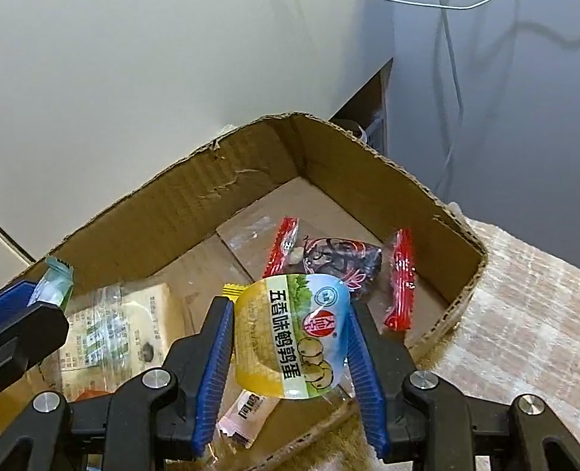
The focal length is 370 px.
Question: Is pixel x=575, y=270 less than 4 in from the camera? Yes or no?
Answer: no

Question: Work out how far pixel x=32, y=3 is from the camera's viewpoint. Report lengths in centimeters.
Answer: ~17.0 cm

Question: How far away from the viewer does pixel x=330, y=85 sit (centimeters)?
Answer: ~49.4 cm

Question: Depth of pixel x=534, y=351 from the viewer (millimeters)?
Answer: ~171 mm

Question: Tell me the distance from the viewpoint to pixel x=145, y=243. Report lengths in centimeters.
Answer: ~23.8 cm

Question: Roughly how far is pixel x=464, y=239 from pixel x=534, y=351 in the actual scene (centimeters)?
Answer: ~9.0 cm

